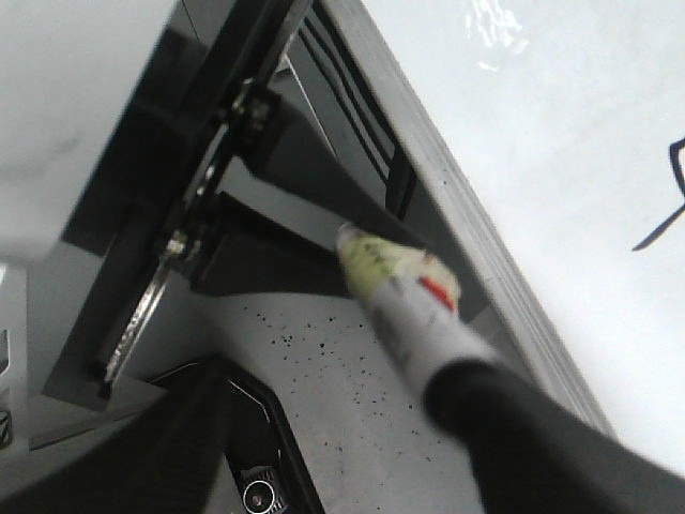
Question: Range to the spot at pixel (333, 339)? Reply in plain English.
Answer: In this image, the depth of the spot at pixel (333, 339) is roughly 108.5 cm.

Question: Is the separation between the spot at pixel (376, 454) and the camera under 140 cm? Write 1 for yes and 0 for no.
Answer: 1

Question: Find the depth of the spot at pixel (374, 19). Reply in plain English.
Answer: The z-distance from the camera to the spot at pixel (374, 19) is 28.6 cm.

Question: Looking at this photo, what's the depth of the spot at pixel (641, 451)? Reply in plain English.
Answer: From the viewpoint of this photo, the spot at pixel (641, 451) is 21.1 cm away.

Question: Is the spot at pixel (336, 330) more than 76 cm from where the picture was taken? Write 1 for yes and 0 for no.
Answer: 1

Question: Out of the spot at pixel (352, 389) and the spot at pixel (477, 101), which is closer in? Reply in plain English.
Answer: In this photo, of the spot at pixel (352, 389) and the spot at pixel (477, 101), the one closer to the camera is the spot at pixel (477, 101).

